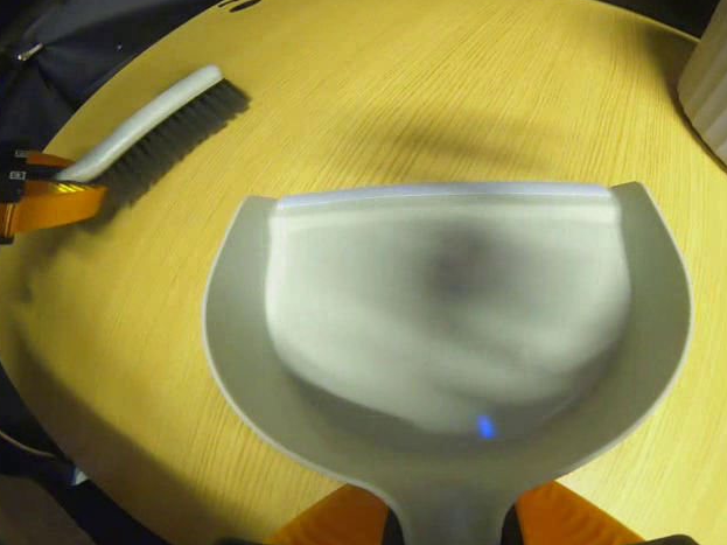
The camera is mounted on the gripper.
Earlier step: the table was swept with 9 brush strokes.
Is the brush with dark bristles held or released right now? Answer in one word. Held
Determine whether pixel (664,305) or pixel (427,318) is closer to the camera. pixel (664,305)
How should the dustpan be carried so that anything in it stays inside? Grip it firmly by the handle and keep the open front edge level or tilted slightly up.
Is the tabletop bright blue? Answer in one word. No
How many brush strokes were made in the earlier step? 9 brush strokes
